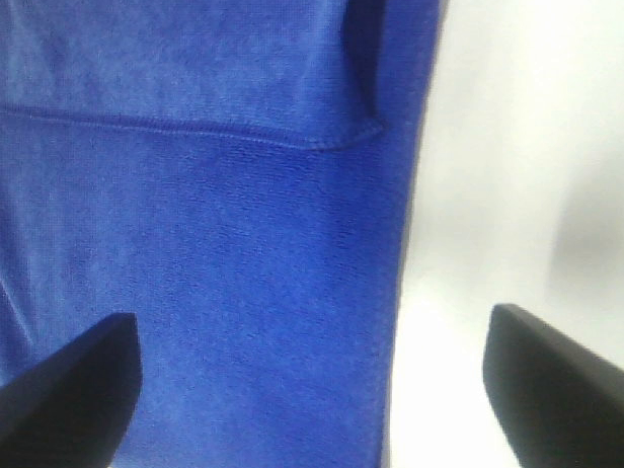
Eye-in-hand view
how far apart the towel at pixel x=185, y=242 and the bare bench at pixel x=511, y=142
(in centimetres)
About 12.5 cm.
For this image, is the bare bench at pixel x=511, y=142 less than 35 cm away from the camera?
yes
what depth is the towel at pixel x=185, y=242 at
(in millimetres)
Its depth is about 202 mm.
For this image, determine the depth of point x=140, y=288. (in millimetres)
About 217 mm from the camera.
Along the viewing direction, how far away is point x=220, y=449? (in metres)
I'd estimate 0.216 m.
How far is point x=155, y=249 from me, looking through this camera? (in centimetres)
It's about 21.0 cm away.
